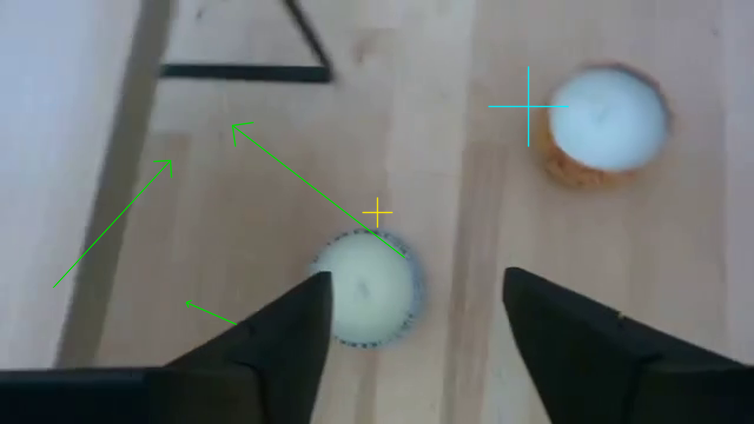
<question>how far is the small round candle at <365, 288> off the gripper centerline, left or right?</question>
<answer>Left by 18 millimeters.</answer>
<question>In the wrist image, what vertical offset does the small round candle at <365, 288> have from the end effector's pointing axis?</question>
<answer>Down by 47 millimeters.</answer>
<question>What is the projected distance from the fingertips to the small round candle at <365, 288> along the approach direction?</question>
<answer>75 millimeters.</answer>
